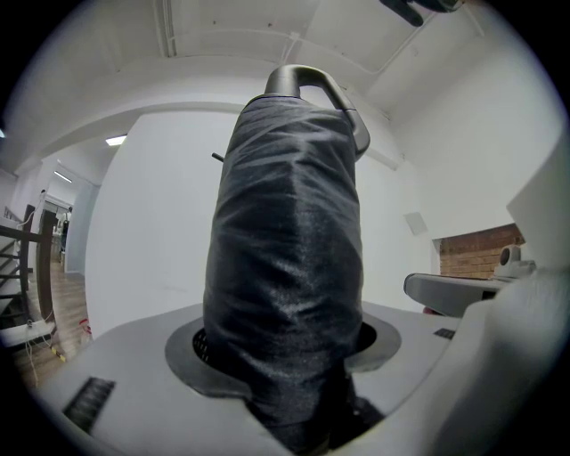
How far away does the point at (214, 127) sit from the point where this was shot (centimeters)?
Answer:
70.7 centimeters
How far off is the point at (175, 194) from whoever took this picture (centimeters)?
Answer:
57.0 centimeters
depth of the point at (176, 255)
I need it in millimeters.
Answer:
521 millimeters
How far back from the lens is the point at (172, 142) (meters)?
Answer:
0.615 meters
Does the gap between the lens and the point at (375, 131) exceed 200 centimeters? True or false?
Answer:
false
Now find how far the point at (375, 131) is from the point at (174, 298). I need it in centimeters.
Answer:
217.5 centimeters
